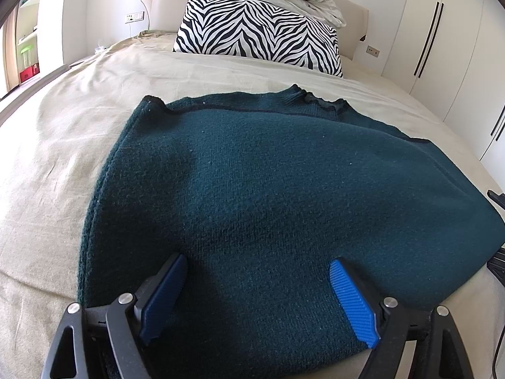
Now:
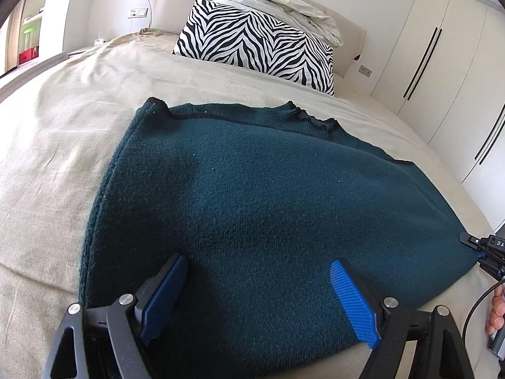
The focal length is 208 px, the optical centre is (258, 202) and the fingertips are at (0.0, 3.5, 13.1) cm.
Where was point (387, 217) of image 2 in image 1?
[407, 201]
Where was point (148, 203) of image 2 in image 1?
[142, 205]
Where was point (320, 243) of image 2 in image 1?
[330, 235]
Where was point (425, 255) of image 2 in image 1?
[449, 240]
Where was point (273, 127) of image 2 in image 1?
[278, 111]
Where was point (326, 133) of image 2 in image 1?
[335, 114]
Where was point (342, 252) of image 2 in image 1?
[357, 243]
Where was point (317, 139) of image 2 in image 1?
[325, 120]
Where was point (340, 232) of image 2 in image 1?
[353, 221]
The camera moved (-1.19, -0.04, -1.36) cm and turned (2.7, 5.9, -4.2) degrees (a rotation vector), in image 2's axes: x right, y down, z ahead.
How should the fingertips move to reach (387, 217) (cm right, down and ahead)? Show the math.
Same point in image 1: (407, 201)
Lens distortion: too large to triangulate
Depth ≈ 18.0 cm
Right of the camera ≈ 13.0 cm
Down from the camera ≈ 1.6 cm
Offset = (right, down, depth) - fingertips = (13.0, 1.6, 18.0) - (0.0, 3.5, 13.1) = (13.0, -1.9, 4.9) cm
Between the fingers? no
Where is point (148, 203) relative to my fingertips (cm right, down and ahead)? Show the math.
Same point in image 1: (142, 205)
Lens distortion: too large to triangulate
Depth ≈ 11.4 cm
Right of the camera ≈ -6.7 cm
Down from the camera ≈ 0.1 cm
Offset = (right, down, depth) - fingertips = (-6.7, 0.1, 11.4) - (0.0, 3.5, 13.1) = (-6.7, -3.4, -1.7) cm
Between the fingers? no
